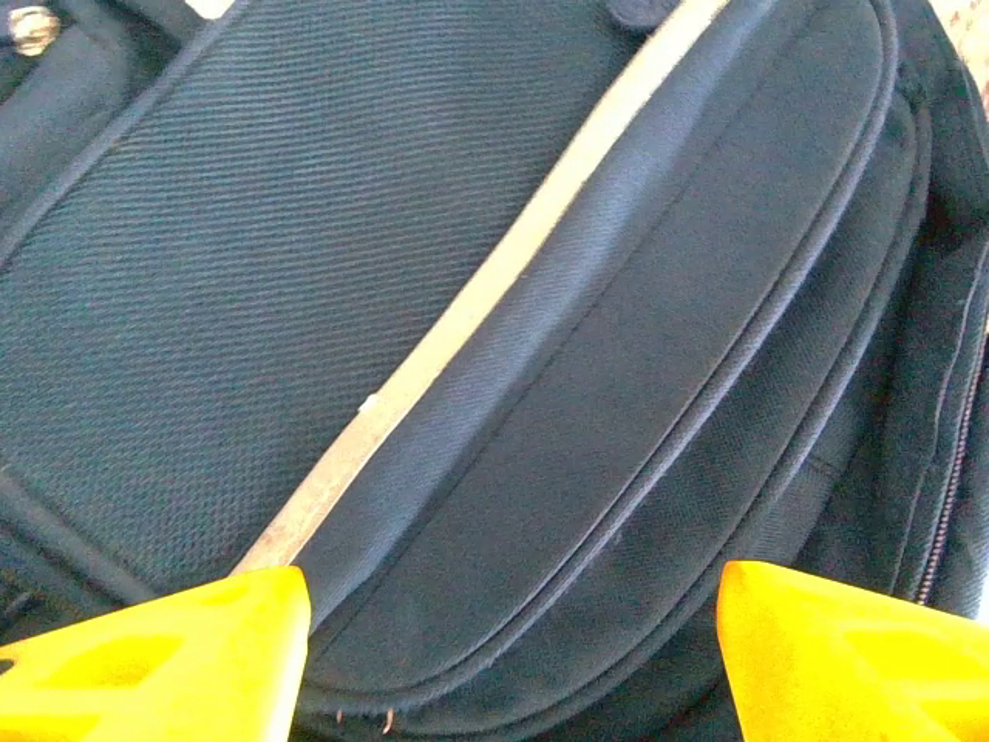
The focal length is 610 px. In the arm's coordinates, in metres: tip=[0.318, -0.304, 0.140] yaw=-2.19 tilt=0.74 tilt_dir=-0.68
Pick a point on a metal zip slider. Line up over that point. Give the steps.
Metal zip slider: pixel (33, 27)
Spot straight below the gripper: (501, 587)
Offset right in the picture ≈ -0.134 m
Offset up in the picture ≈ 0.151 m
Picture right, in the arm's axes = (cos(yaw), sin(yaw)) = (cos(-2.19), sin(-2.19)) = (-0.580, -0.814)
Picture up, in the arm's axes = (-sin(yaw), cos(yaw)) = (0.814, -0.580)
Move = offset right * picture right + offset up * picture up = -0.134 * (-0.580, -0.814) + 0.151 * (0.814, -0.580) = (0.201, 0.021) m
Target = tip + move = (0.318, -0.304) + (0.201, 0.021) = (0.519, -0.283) m
Length of the move = sqrt(0.201^2 + 0.021^2) = 0.202 m
Lined up before the move (within 0.02 m)? 0.202 >= 0.02, so no
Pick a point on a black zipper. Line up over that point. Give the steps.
Black zipper: pixel (938, 544)
Spot straight below the gripper: (501, 587)
Offset right in the picture ≈ 0.104 m
Offset up in the picture ≈ 0.008 m
Picture right, in the arm's axes = (cos(yaw), sin(yaw)) = (cos(-2.19), sin(-2.19)) = (-0.580, -0.814)
Picture up, in the arm's axes = (-sin(yaw), cos(yaw)) = (0.814, -0.580)
Move = offset right * picture right + offset up * picture up = 0.104 * (-0.580, -0.814) + 0.008 * (0.814, -0.580) = (-0.054, -0.089) m
Target = tip + move = (0.318, -0.304) + (-0.054, -0.089) = (0.264, -0.393) m
Length of the move = sqrt((-0.054)^2 + (-0.089)^2) = 0.104 m
Lined up before the move (within 0.02 m)? 0.104 >= 0.02, so no
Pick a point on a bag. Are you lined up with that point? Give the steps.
Bag: pixel (713, 356)
Spot straight below the gripper: (501, 587)
Offset right in the picture ≈ 0.050 m
Offset up in the picture ≈ 0.050 m
Picture right, in the arm's axes = (cos(yaw), sin(yaw)) = (cos(-2.19), sin(-2.19)) = (-0.580, -0.814)
Picture up, in the arm's axes = (-sin(yaw), cos(yaw)) = (0.814, -0.580)
Move = offset right * picture right + offset up * picture up = 0.050 * (-0.580, -0.814) + 0.050 * (0.814, -0.580) = (0.012, -0.070) m
Target = tip + move = (0.318, -0.304) + (0.012, -0.070) = (0.330, -0.374) m
Length of the move = sqrt(0.012^2 + (-0.070)^2) = 0.071 m
Lined up (within 0.02 m)? 0.071 >= 0.02, so no
